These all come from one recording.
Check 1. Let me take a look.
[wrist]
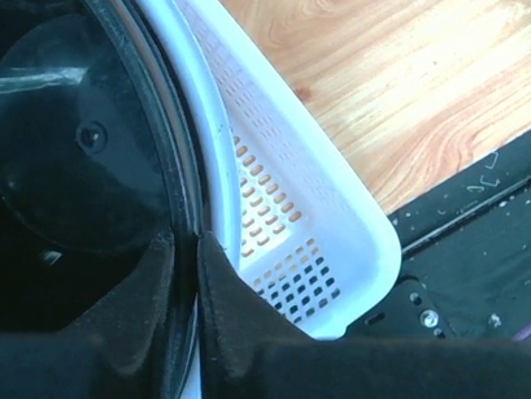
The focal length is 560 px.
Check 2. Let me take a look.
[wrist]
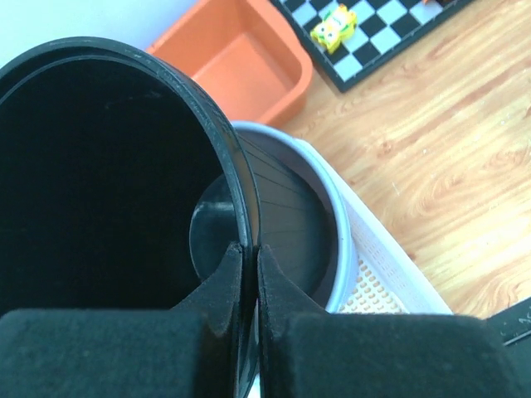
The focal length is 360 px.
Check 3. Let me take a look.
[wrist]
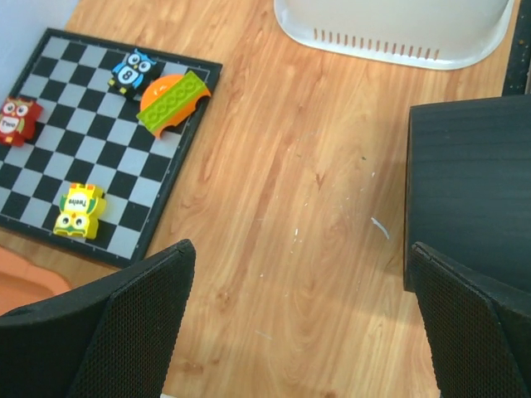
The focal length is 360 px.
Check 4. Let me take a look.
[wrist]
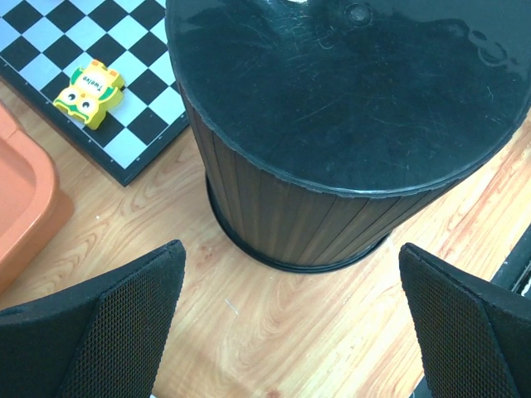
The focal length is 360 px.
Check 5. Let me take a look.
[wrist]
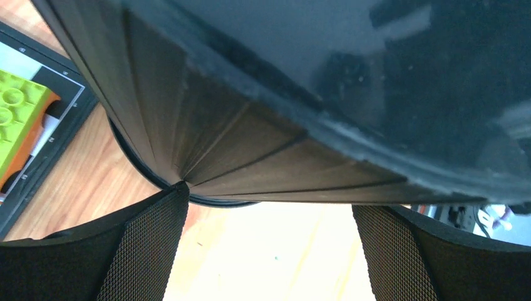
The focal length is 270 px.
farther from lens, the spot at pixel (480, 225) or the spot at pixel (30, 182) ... the spot at pixel (480, 225)
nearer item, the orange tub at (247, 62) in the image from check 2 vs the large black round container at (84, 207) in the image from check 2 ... the large black round container
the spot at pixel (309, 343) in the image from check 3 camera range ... 42.1cm
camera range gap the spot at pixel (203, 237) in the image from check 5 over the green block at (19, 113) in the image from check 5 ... 8.3cm
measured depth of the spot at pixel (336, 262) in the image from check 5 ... 33.2cm
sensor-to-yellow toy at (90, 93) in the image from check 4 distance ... 41.5cm
